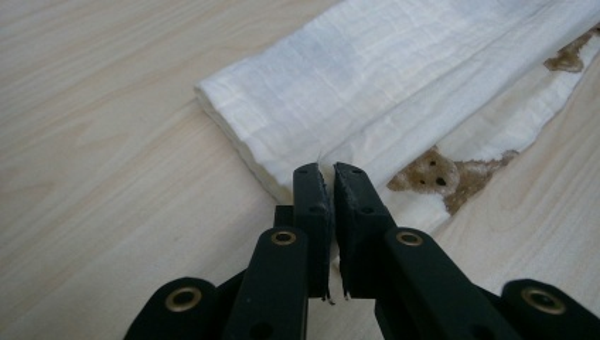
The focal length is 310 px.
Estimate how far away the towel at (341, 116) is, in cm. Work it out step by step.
Physical size: about 19.2 cm
Edge pixels: (211, 116), (551, 116)
Apparent size = 551 - 211 = 340 px
Depth = focal length * physical size / apparent size = 310 * 19.2 / 340 = 17.5 cm
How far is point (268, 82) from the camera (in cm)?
17.5
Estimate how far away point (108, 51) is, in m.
0.194
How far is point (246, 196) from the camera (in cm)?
15.1
